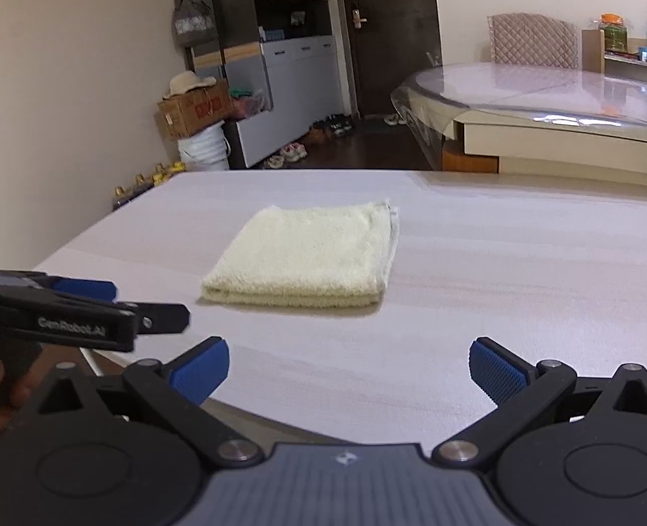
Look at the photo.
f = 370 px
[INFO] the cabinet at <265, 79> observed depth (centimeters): 229.4
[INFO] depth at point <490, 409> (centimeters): 17.5
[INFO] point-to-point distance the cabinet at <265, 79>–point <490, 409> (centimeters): 253.8
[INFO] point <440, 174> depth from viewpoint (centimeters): 45.7
